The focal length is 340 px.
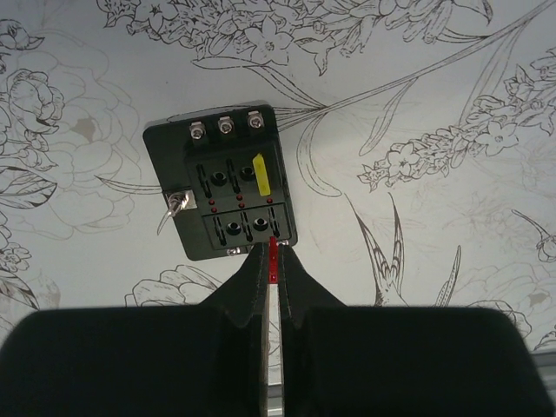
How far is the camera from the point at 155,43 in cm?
16.2

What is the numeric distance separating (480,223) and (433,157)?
0.06m

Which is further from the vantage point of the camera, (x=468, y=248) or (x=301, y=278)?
(x=468, y=248)

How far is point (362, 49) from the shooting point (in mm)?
163

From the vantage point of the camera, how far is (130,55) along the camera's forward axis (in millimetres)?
164

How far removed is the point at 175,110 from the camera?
0.18 meters

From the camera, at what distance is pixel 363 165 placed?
7.50 inches

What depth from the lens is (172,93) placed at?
0.17 m

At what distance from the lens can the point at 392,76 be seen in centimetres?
16.9

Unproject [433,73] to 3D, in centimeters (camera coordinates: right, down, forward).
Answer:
(7.7, -6.8, 16.8)

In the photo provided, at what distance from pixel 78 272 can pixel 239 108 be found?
0.16 meters

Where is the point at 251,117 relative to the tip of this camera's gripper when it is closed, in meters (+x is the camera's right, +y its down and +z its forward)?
(-0.007, -0.064, 0.019)

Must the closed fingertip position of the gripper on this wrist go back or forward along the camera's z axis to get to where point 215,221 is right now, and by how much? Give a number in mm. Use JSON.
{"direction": "forward", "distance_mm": 36}

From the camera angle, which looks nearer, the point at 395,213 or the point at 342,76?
the point at 342,76

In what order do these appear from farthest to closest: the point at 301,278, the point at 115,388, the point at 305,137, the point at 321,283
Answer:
the point at 321,283 > the point at 305,137 > the point at 301,278 > the point at 115,388

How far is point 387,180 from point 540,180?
90 millimetres

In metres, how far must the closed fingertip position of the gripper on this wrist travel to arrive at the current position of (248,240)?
0.04

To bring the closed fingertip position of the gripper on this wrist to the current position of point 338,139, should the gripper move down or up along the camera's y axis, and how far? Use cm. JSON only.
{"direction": "up", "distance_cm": 5.6}

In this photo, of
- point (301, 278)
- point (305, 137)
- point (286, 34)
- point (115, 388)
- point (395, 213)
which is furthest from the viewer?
point (395, 213)

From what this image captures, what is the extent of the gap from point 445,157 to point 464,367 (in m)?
0.18

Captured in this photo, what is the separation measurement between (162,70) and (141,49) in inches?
0.52

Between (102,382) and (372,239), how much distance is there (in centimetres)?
19.8

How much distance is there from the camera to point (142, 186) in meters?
0.20

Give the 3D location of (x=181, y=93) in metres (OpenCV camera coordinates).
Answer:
(-0.050, -0.059, 0.173)

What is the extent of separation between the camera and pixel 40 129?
181 millimetres

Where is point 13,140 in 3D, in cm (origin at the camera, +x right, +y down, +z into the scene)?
(-14.5, -3.8, 18.4)

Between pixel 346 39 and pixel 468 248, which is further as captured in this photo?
pixel 468 248
